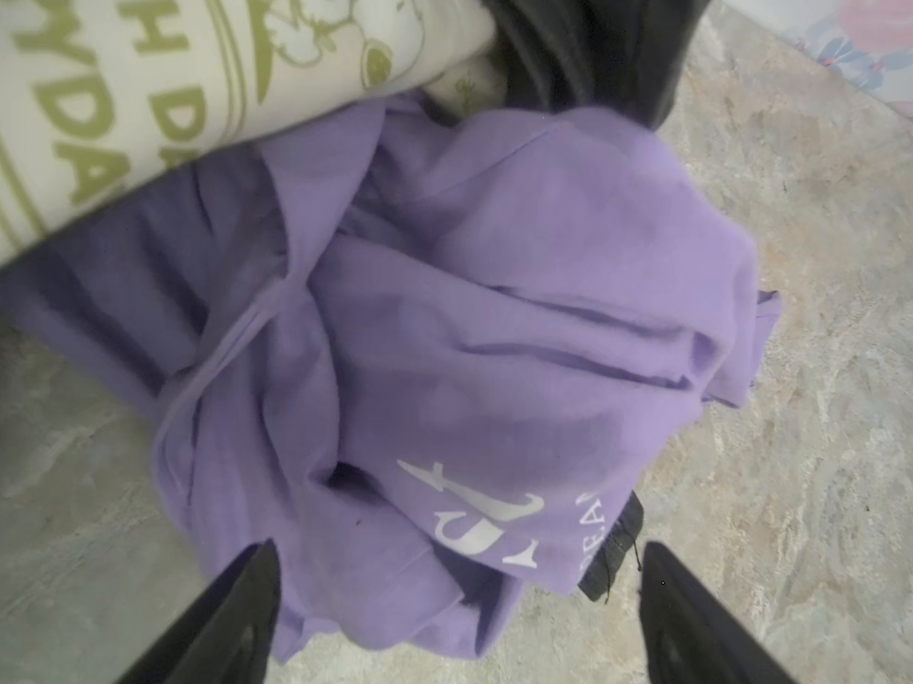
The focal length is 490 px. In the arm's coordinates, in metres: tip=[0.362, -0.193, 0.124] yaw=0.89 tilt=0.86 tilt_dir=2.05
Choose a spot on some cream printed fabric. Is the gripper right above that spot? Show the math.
Cream printed fabric: pixel (54, 17)
Going straight down, the gripper lands at: (378, 532)
Gap right in the image ~ -0.070 m
Gap up in the image ~ 0.071 m
Image right, in the arm's axes = (cos(yaw), sin(yaw)) = (cos(0.89), sin(0.89)) = (0.629, 0.777)
Image up, in the arm's axes = (-sin(yaw), cos(yaw)) = (-0.777, 0.629)
Move = gap right * image right + gap up * image up = -0.070 * (0.629, 0.777) + 0.071 * (-0.777, 0.629) = (-0.099, -0.010) m
Target = tip + move = (0.362, -0.193) + (-0.099, -0.010) = (0.263, -0.203) m
Length of the move = sqrt((-0.099)**2 + (-0.010)**2) = 0.100 m
Lined up (within 0.02 m)? 0.100 >= 0.02, so no
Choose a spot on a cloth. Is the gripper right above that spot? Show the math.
Cloth: pixel (416, 322)
Going straight down, the gripper lands at: (378, 532)
Gap right in the image ~ 0.000 m
Gap up in the image ~ 0.050 m
Image right, in the arm's axes = (cos(yaw), sin(yaw)) = (cos(0.89), sin(0.89)) = (0.629, 0.777)
Image up, in the arm's axes = (-sin(yaw), cos(yaw)) = (-0.777, 0.629)
Move = gap right * image right + gap up * image up = 0.000 * (0.629, 0.777) + 0.050 * (-0.777, 0.629) = (-0.039, 0.031) m
Target = tip + move = (0.362, -0.193) + (-0.039, 0.031) = (0.323, -0.162) m
Length of the move = sqrt((-0.039)**2 + 0.031**2) = 0.050 m
Lined up (within 0.02 m)? 0.050 >= 0.02, so no
